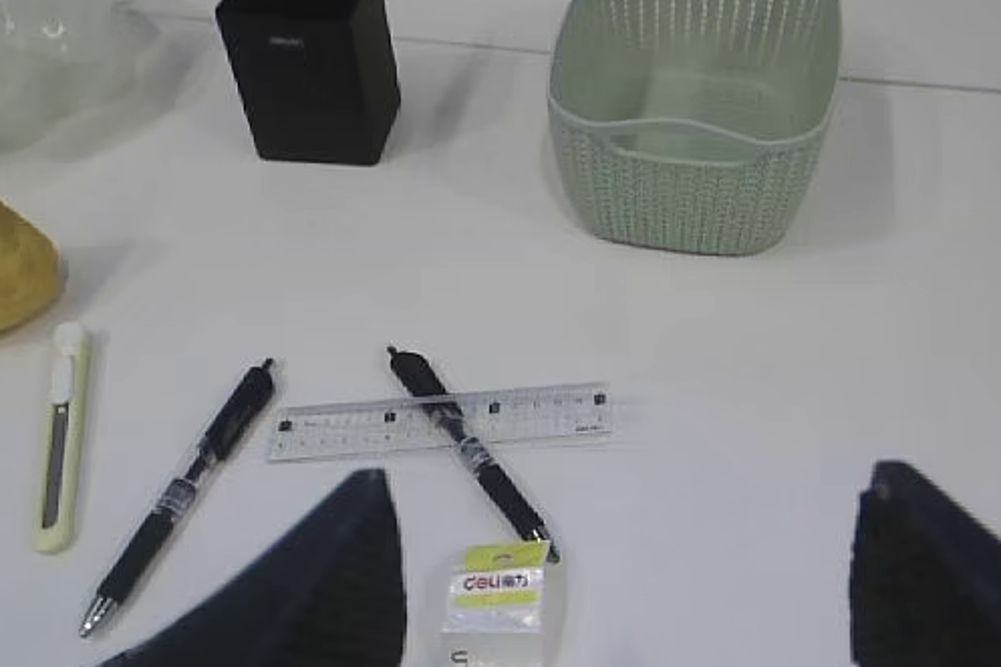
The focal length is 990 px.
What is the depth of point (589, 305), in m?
0.531
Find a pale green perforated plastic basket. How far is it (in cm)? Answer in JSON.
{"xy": [691, 71], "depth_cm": 67.8}
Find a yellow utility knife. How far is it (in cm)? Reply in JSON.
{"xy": [65, 426], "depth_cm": 46.4}
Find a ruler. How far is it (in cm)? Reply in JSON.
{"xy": [355, 430], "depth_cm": 46.9}
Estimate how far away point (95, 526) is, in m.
0.435
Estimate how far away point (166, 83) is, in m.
0.671
